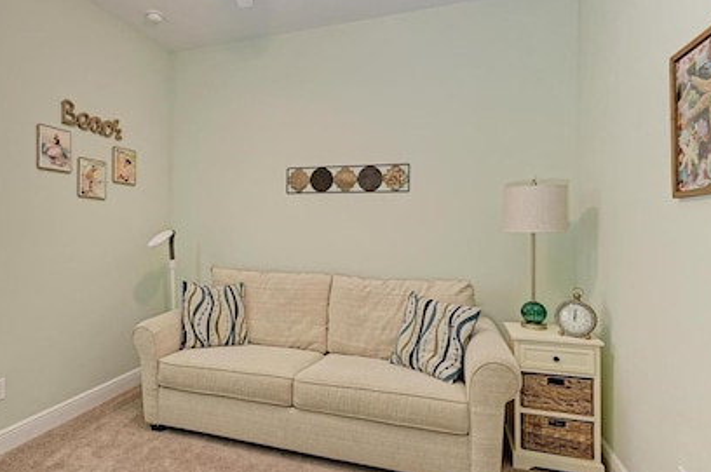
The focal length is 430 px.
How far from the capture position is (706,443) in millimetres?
1480

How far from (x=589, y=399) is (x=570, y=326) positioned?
35cm

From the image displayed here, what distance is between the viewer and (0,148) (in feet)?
6.93

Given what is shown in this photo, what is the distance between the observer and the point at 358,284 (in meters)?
2.86

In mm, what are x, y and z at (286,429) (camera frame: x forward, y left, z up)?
(2271, 383, -1024)

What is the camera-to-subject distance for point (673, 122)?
64.6 inches

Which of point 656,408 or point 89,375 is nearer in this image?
point 656,408

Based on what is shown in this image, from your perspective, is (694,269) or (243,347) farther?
(243,347)

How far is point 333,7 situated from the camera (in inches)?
112

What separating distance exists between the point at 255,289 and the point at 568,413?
194cm

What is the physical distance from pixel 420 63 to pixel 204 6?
1.51 meters

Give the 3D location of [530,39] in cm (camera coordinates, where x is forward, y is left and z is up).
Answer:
(283, -109, 126)

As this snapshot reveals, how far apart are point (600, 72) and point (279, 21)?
2058 mm

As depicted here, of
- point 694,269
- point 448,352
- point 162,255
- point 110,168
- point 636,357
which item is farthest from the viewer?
point 162,255

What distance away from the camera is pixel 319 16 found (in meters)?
2.97

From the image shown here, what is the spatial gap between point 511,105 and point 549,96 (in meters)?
0.23

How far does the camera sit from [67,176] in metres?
2.53

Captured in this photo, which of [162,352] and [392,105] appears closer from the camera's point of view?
[162,352]

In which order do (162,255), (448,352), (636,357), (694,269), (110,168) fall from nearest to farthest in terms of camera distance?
(694,269)
(636,357)
(448,352)
(110,168)
(162,255)

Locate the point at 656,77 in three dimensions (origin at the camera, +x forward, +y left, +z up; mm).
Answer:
(1809, -1168, 631)

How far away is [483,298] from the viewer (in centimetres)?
292

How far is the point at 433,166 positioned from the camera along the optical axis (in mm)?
2981

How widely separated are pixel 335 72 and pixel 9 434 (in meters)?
3.02
